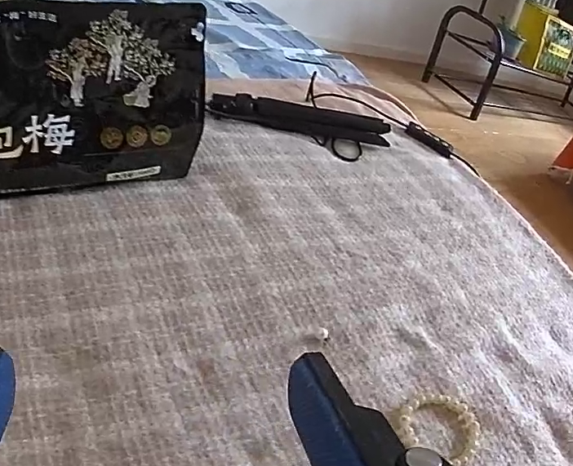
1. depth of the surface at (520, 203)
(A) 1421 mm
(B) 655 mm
(A) 1421 mm
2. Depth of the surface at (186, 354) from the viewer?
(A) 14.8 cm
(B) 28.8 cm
(B) 28.8 cm
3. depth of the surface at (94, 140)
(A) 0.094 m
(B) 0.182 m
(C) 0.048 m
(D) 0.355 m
(D) 0.355 m
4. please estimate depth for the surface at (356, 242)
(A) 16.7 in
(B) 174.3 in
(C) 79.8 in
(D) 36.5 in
(A) 16.7 in
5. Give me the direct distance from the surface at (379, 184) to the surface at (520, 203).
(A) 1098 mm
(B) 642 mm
(A) 1098 mm
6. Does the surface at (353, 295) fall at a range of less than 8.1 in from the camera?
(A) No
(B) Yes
(A) No
